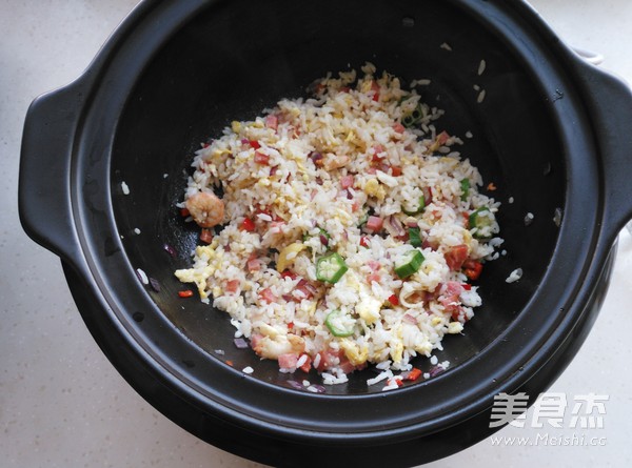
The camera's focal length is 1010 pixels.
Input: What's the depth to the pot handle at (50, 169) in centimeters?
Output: Approx. 49.5 centimeters.
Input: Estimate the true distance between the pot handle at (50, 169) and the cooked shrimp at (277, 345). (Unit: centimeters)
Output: Approx. 14.9 centimeters.
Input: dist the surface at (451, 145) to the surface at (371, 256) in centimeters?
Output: Approx. 8.9 centimeters.
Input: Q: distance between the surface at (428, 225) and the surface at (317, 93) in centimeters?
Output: Approx. 11.1 centimeters.
